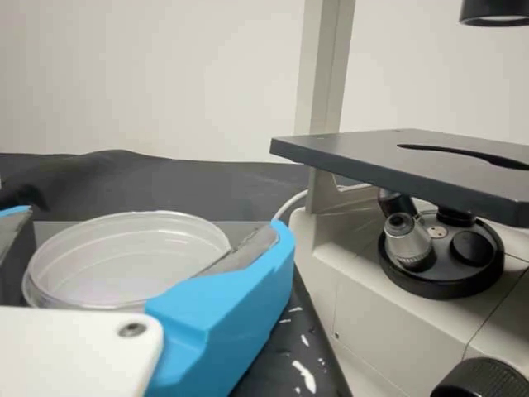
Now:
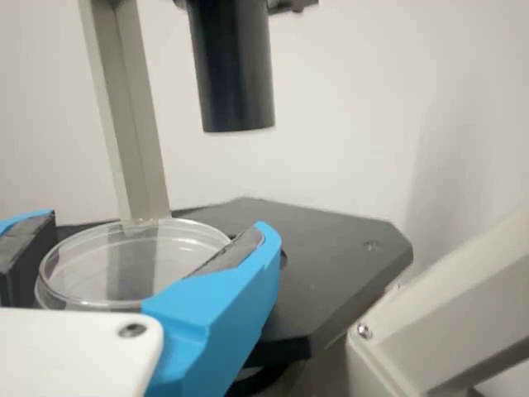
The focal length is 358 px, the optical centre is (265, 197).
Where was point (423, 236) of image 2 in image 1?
out of view
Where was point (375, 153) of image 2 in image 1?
out of view
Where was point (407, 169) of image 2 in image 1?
out of view
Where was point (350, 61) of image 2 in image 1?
out of view
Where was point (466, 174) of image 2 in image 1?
out of view
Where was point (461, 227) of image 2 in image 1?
out of view
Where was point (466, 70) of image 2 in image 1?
out of view
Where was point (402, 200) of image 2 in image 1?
out of view
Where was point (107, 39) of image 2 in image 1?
out of view
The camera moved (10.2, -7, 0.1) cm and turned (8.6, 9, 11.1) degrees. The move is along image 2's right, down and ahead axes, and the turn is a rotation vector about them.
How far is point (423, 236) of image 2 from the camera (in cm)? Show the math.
In image 1: out of view, so can't triangulate
Estimated depth ≈ 41.1 cm
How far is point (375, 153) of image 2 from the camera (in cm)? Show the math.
In image 1: out of view, so can't triangulate
Estimated depth ≈ 42.8 cm
